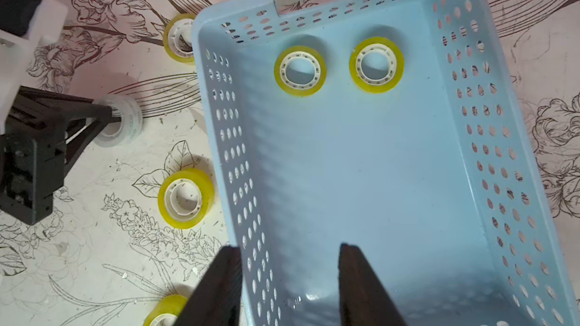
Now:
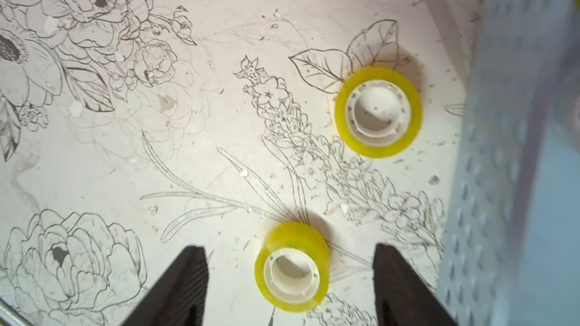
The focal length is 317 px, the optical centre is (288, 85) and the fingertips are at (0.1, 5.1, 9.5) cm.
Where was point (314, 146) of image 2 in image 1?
[163, 236]
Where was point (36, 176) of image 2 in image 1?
out of view
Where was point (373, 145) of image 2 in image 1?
[189, 219]
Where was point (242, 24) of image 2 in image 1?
[99, 175]
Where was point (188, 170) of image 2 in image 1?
[86, 290]
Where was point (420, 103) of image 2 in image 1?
[211, 182]
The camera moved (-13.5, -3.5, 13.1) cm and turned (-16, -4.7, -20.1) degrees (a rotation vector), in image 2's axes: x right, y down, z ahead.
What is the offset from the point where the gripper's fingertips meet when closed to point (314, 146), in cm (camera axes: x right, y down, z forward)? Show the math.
Match in image 1: (163, 236)
Lens distortion: small
Without the rotation = (163, 236) rotated by (16, 4.7, 20.1) degrees = (174, 95)
Shift in x = 174 - 314 = -140 px
Pixels from centre = 174 - 288 = -114 px
Depth = (focal length * move right - pixels from centre * move ahead) / shift = (317 * (-13.5) - (-114) * 13.1) / (-140) = (-4279.5 - (-1493.4)) / (-140) = -2786.1 / (-140) = 19.9 cm
Right of the camera ~ 1.6 cm
Down from the camera ~ 3.6 cm
Offset = (right, down, depth) - fingertips = (1.6, 3.6, 19.9) - (0.1, 5.1, 9.5) = (1.5, -1.5, 10.4) cm
Would closing now pinch that exact spot? no
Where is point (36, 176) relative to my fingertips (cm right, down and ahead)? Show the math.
Match in image 1: out of view, so can't triangulate
Depth ~ 24.5 cm
Right of the camera ~ -19.5 cm
Down from the camera ~ 6.5 cm
Offset = (right, down, depth) - fingertips = (-19.5, 6.5, 24.5) - (0.1, 5.1, 9.5) = (-19.6, 1.4, 15.0) cm
Would closing now pinch that exact spot? no
